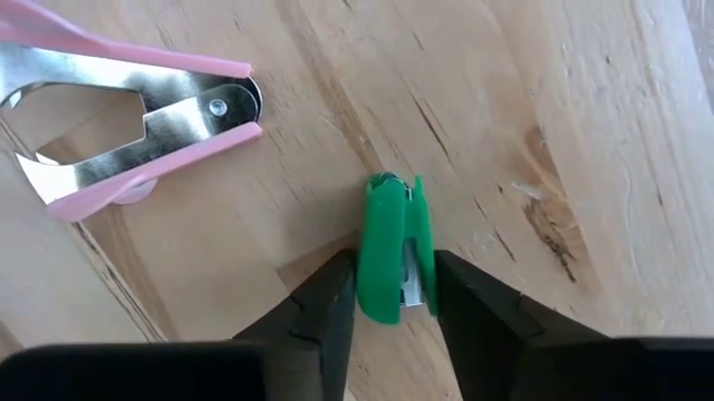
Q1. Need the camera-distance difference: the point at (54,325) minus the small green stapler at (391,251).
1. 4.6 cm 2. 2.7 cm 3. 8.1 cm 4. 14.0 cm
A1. 2

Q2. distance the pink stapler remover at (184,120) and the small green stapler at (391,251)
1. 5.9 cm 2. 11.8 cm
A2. 1

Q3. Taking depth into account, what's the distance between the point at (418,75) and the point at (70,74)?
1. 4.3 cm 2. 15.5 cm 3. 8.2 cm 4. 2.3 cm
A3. 3

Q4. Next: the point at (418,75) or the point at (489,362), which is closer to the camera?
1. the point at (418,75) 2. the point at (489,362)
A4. 2

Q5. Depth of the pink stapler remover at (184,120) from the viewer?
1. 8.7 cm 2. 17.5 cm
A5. 1

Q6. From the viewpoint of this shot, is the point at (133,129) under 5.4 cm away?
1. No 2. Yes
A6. 1

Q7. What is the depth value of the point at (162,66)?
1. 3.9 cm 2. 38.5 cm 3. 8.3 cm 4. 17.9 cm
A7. 3

